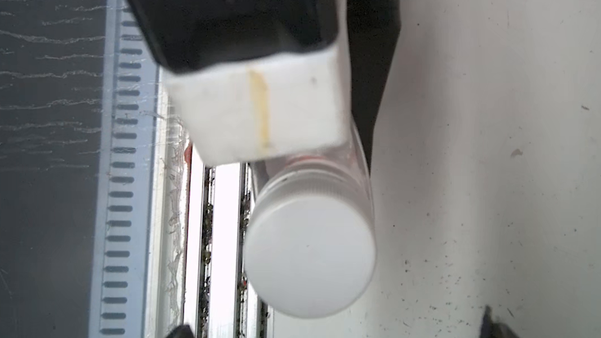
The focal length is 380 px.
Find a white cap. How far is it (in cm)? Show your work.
Pixel: (327, 257)
Endpoints: (244, 248), (374, 238)
Apparent span = √((374 - 244)² + (248 - 238)²) = 130 px
True span ≈ 3.8 cm
Depth = focal length · true span / apparent span = 380 · 3.8 / 130 = 11.1 cm
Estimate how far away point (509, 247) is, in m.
0.337
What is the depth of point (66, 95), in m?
0.304
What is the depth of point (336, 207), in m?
0.110
